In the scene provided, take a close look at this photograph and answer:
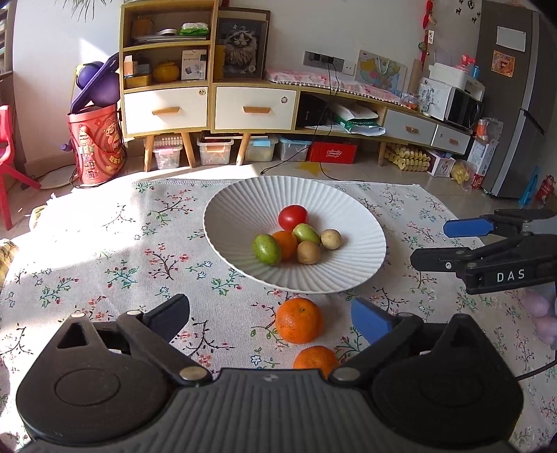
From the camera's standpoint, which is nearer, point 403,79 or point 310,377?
point 310,377

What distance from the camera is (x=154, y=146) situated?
106.2 cm

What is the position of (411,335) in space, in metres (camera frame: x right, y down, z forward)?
(0.049, 0.034, 0.076)

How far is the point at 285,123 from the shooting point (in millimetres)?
1133

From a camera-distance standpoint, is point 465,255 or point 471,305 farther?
point 471,305

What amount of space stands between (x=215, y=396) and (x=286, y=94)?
3.953ft

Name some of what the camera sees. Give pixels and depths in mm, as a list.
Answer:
- small orange fruit [285,244]: 274 mm
- shelf cabinet [209,105]: 979 mm
- white ribbed plate [244,202]: 332 mm
- red bin [97,146]: 914 mm
- floral cloth [104,251]: 267 mm
- red tomato [292,217]: 315 mm

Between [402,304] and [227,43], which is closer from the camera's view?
[402,304]

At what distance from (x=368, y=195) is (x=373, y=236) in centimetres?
19.9

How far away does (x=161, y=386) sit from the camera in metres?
0.052

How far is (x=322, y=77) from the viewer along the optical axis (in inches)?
43.86

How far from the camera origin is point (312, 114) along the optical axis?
117.2 cm

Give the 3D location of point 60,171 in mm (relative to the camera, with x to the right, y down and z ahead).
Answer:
(-1164, -367, 1045)

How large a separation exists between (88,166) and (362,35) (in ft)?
5.421

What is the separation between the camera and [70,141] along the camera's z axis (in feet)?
2.997

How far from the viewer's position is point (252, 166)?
124.3 centimetres

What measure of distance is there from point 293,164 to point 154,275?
3.854ft

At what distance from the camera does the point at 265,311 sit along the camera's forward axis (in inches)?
9.48
